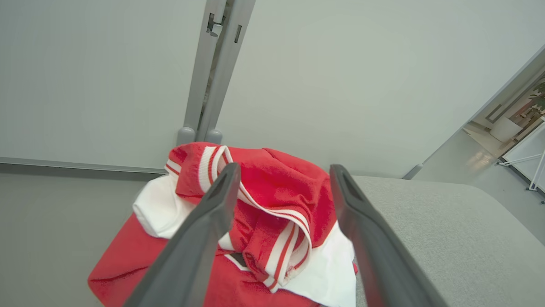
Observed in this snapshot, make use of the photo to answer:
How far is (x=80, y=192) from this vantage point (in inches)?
22.45

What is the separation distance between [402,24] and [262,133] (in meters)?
0.442

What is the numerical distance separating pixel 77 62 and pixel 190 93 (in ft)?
0.679

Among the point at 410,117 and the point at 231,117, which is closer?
the point at 231,117

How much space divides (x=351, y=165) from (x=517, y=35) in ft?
2.116

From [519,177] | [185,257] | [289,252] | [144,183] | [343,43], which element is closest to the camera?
[185,257]

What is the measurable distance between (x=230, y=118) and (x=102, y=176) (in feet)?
1.304

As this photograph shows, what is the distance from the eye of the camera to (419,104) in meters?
0.732

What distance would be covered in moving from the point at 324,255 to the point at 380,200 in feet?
0.864

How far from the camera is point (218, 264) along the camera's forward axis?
0.179 metres

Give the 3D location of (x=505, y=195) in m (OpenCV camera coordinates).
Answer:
(2.405, 0.429, 2.187)

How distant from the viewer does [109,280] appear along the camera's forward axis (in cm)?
19.6

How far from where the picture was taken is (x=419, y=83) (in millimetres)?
666

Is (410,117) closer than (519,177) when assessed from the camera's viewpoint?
Yes

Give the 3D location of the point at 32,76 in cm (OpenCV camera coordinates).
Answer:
(-44.7, -14.2, 40.1)

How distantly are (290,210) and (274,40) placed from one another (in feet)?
1.355

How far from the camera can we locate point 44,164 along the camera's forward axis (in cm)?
52.7

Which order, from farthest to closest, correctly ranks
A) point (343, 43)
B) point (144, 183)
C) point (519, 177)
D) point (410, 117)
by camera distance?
point (519, 177) → point (410, 117) → point (144, 183) → point (343, 43)

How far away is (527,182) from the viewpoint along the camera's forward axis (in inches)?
102.51

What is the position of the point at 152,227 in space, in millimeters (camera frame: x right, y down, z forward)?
(-95, 59, 180)

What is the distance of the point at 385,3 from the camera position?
0.475 meters

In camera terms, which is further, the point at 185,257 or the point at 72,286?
the point at 72,286

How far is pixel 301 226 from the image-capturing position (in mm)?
173
